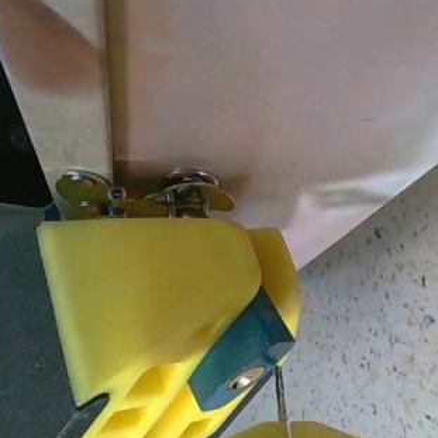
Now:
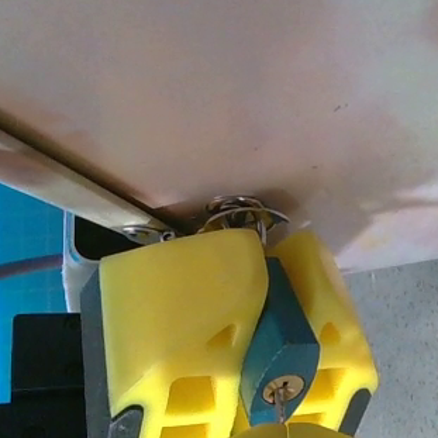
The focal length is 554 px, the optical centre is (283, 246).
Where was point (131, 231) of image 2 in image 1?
moved
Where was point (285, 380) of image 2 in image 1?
moved
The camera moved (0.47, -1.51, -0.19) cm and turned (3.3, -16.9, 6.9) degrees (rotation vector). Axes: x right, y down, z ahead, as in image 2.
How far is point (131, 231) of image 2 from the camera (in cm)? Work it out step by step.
Same point in image 1: it moved, so can't triangulate
Depth by eye ≈ 12.1 cm
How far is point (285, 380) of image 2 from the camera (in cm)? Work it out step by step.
Same point in image 1: it moved, so can't triangulate
Depth by eye ≈ 10.2 cm
